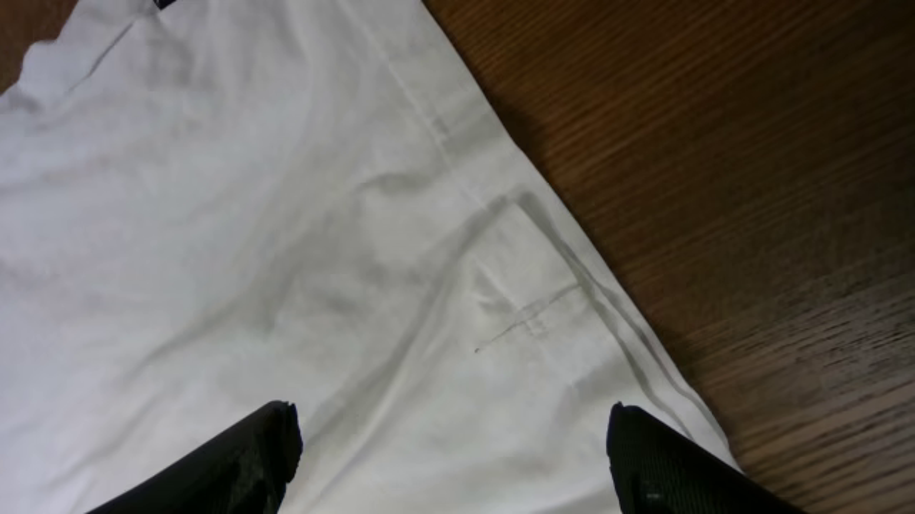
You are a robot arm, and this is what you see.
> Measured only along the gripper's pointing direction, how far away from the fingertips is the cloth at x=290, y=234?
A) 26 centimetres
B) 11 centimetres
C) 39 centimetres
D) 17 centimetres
B)
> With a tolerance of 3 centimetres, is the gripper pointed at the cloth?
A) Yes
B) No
B)
